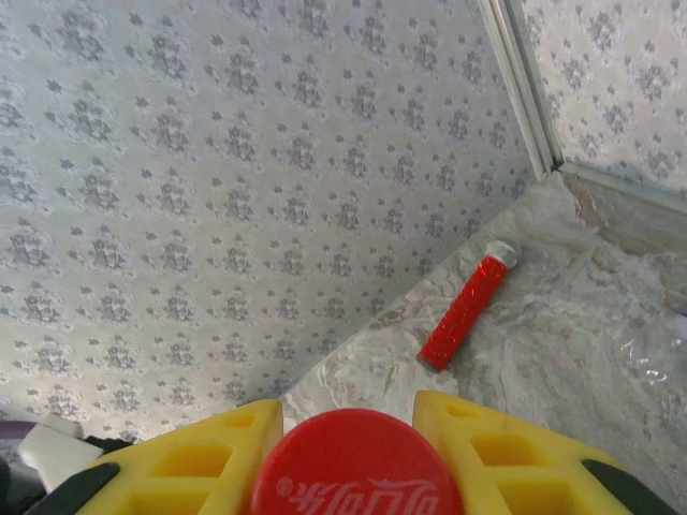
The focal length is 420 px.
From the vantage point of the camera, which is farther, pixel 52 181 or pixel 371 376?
pixel 371 376

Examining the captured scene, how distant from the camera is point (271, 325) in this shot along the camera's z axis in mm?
710

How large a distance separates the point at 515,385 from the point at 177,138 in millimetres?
525

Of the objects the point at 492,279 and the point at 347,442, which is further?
the point at 492,279

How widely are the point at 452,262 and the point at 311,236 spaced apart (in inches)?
9.53

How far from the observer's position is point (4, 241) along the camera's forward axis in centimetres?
50.5

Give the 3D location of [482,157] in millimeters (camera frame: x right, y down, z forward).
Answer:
(237, -174, 721)

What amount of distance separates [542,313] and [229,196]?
18.01 inches

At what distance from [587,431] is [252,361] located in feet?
1.67

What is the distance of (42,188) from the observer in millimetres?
496

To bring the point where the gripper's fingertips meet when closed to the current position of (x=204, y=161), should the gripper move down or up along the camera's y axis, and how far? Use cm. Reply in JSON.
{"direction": "up", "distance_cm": 16.3}

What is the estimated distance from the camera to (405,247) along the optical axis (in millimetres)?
745

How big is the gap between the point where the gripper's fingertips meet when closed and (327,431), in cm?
3.3

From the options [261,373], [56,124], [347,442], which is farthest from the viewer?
[261,373]

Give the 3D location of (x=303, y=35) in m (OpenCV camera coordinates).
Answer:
(-0.053, -0.283, 0.531)

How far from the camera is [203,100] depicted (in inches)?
20.47

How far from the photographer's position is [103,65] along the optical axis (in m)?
0.47

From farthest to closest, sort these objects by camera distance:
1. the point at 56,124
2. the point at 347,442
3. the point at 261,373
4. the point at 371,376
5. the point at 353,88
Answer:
the point at 261,373 → the point at 371,376 → the point at 353,88 → the point at 56,124 → the point at 347,442

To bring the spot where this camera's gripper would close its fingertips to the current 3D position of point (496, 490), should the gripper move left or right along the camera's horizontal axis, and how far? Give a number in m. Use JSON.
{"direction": "right", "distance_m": 0.019}

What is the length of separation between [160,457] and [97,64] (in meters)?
0.53

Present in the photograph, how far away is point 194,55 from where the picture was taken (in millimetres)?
495

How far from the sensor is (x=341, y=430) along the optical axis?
0.204ft

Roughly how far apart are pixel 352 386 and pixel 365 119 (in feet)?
1.33

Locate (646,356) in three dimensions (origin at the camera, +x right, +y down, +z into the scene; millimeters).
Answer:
(336, 110, 461)

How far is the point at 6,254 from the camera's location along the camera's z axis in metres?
0.51

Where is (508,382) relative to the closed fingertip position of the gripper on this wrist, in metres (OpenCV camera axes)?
(0.205, 0.122, 0.434)
